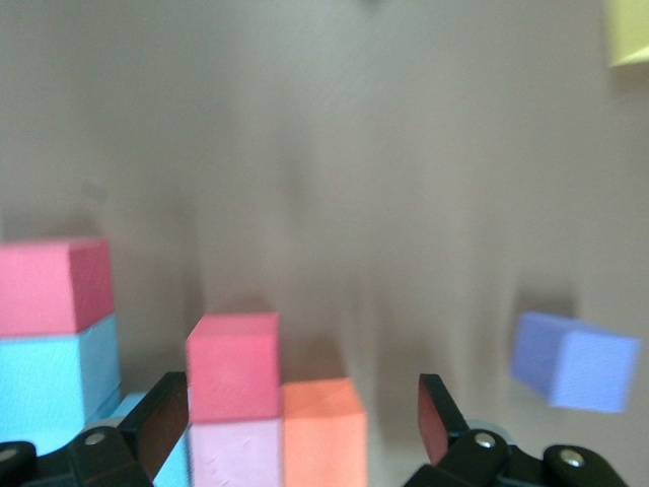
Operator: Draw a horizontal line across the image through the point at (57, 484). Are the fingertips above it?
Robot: Yes.
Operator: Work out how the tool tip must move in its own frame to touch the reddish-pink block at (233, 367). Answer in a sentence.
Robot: Move 0.050 m to the left, 0.021 m down and 0.083 m forward.
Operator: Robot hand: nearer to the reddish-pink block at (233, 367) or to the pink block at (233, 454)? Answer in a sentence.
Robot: Of the reddish-pink block at (233, 367) and the pink block at (233, 454), the one closer to the gripper's fingertips is the reddish-pink block.
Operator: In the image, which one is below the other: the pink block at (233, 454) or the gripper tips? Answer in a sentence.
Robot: In the image, the pink block at (233, 454) is below the gripper tips.
